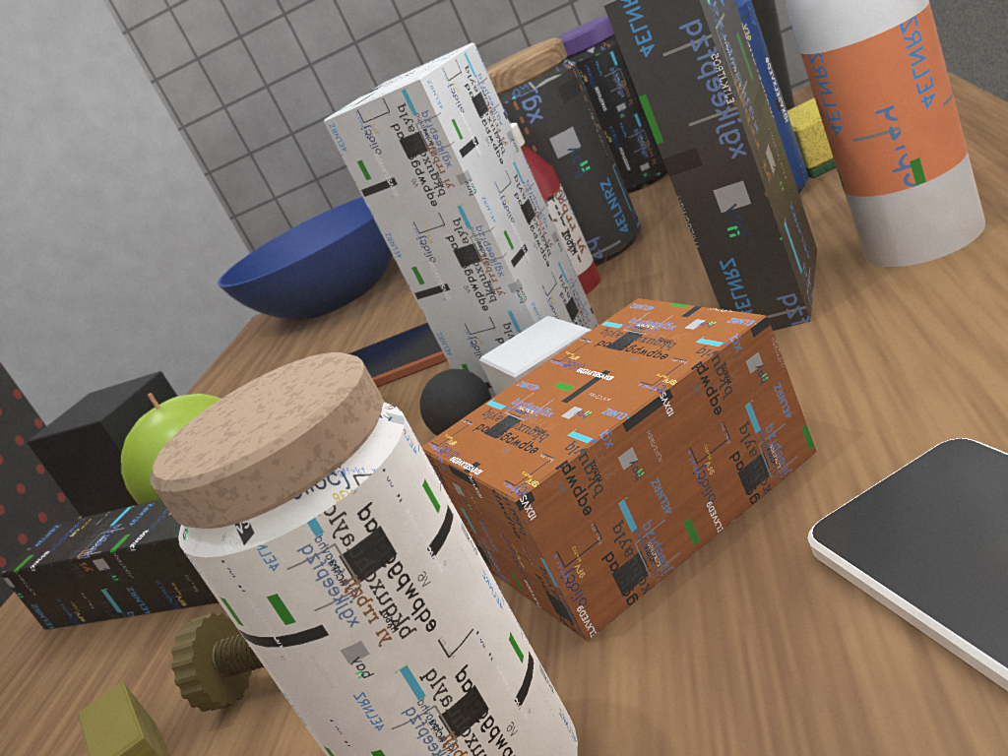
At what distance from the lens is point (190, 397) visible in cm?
57.8

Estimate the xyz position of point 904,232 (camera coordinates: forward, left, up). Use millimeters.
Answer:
(476, -198, 72)

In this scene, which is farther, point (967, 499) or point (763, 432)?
point (763, 432)

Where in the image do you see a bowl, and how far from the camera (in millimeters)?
(315,273), 849 millimeters

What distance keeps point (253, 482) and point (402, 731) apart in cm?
7.9

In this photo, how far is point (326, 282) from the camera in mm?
860

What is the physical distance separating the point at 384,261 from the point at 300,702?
682 millimetres

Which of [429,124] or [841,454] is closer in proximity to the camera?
[841,454]

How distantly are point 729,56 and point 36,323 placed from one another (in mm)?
3324

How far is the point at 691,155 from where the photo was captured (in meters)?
0.453

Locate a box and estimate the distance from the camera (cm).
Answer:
(459, 207), 49.6 cm

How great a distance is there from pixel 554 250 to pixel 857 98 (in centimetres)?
18.1

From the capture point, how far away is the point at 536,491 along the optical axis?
32.0 cm

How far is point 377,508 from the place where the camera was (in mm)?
234

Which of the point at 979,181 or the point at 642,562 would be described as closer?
the point at 642,562

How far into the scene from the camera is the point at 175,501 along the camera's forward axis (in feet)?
0.755

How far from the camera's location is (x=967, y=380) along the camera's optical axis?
378mm

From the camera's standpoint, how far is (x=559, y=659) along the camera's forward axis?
33.9cm

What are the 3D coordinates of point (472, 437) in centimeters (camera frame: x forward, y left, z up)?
(37.3, 1.2, -2.3)
